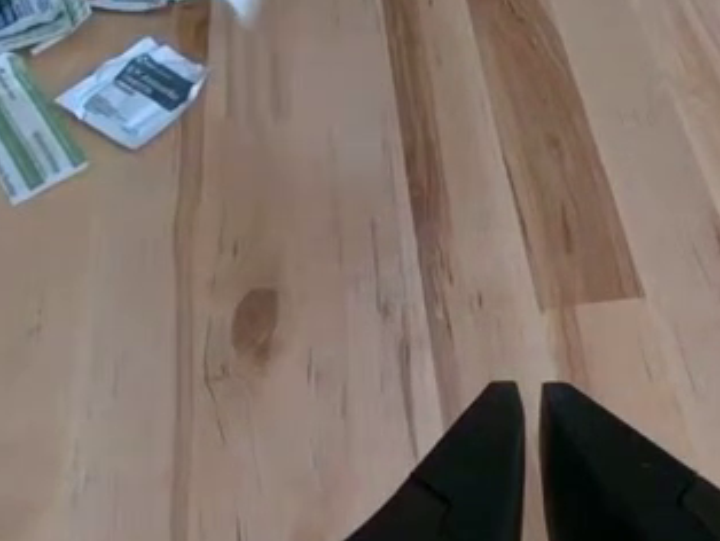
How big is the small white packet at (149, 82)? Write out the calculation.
Real size ≈ 5.4 cm
Endpoints: (93, 127), (182, 58)
Apparent size = √((182 − 93)² + (127 − 58)²) = 113 px
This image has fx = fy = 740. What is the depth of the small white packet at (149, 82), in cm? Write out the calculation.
Depth = focal length × real size ÷ apparent size = 740 × 5.4 ÷ 113 = 35.4 cm
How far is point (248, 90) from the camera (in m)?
0.347
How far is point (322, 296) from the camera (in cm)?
29.1
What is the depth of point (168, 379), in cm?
27.0
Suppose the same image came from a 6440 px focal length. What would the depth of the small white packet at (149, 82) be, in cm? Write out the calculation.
Depth = focal length × real size ÷ apparent size = 6440 × 5.4 ÷ 113 = 307.8 cm
